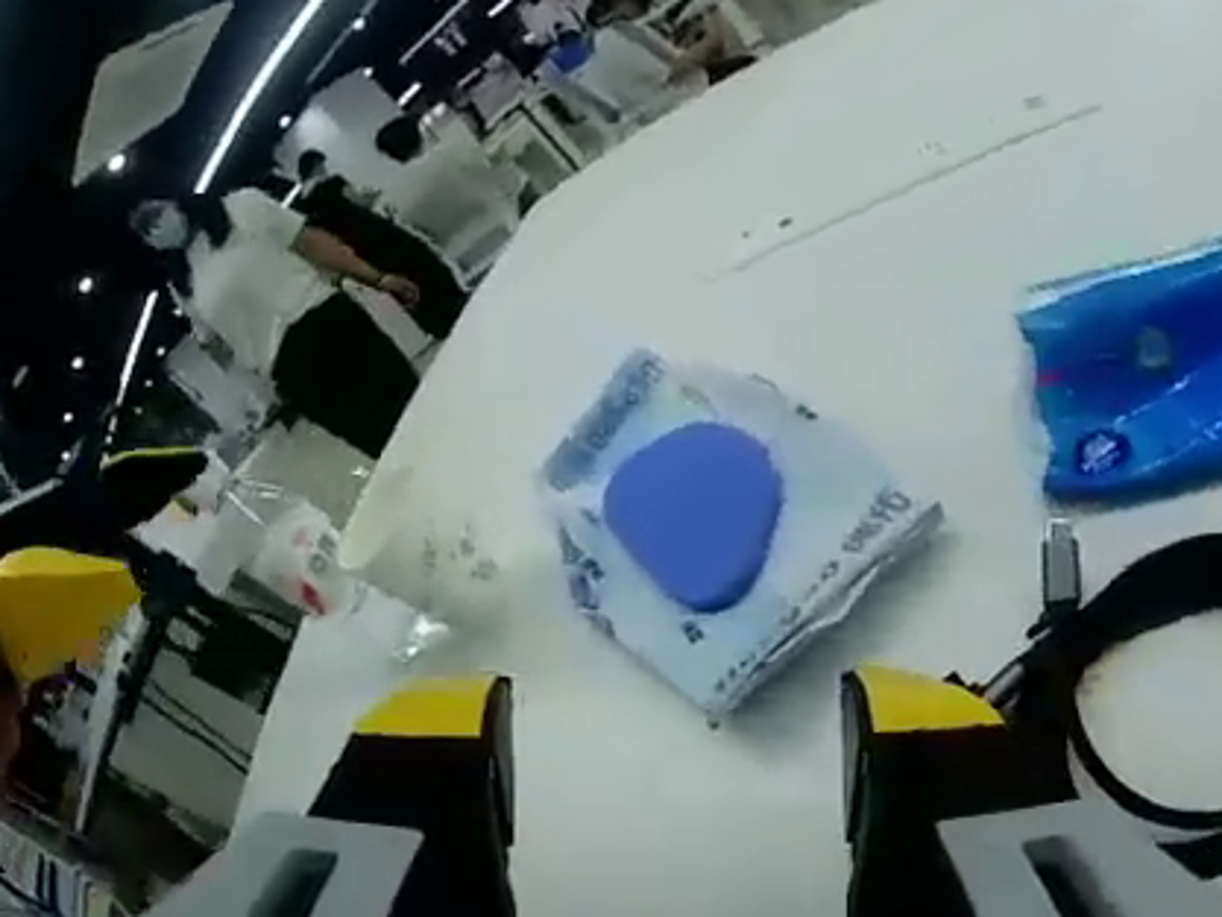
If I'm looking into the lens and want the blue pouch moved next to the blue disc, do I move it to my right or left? right
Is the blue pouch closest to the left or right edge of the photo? right
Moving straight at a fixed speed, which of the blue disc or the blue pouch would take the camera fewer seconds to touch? the blue pouch
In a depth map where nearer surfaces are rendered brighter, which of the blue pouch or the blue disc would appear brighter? the blue pouch
